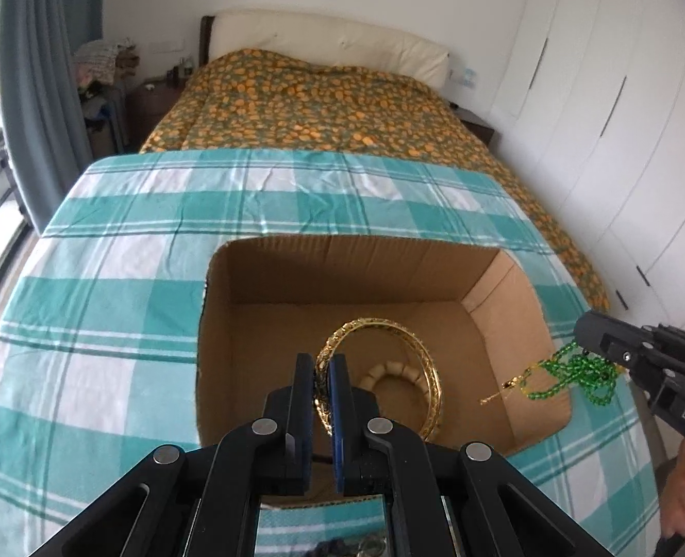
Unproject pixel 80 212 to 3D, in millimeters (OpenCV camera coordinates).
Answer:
(-394, -103, 354)

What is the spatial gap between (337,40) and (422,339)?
208.6cm

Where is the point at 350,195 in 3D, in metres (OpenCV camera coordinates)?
(0.013, -0.129, 0.485)

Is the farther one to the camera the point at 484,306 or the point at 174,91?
the point at 174,91

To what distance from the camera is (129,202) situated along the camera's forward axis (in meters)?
0.387

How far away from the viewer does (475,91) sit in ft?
7.254

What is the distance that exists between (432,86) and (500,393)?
2.340 metres

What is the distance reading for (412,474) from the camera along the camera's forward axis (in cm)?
6.1

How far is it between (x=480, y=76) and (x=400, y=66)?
2.682 feet

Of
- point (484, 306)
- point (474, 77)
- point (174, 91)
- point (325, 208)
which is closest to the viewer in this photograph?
point (484, 306)

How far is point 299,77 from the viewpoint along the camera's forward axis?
159.8 cm

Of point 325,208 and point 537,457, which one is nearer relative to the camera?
point 537,457

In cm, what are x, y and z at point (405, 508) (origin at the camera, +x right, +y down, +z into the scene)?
(1.4, 4.5, 5.1)

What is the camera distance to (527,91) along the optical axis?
1.885m

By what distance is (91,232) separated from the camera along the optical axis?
0.335m

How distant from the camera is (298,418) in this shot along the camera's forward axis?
0.082 meters

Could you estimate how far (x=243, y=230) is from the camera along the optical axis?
390mm

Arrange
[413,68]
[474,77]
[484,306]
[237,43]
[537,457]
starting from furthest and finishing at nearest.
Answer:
1. [474,77]
2. [413,68]
3. [237,43]
4. [484,306]
5. [537,457]

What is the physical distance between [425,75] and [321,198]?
2094mm

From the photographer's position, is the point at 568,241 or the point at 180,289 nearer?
the point at 180,289

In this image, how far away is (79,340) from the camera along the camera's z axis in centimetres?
23.9

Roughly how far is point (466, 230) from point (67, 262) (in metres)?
0.592

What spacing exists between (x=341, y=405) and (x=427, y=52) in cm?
246.4
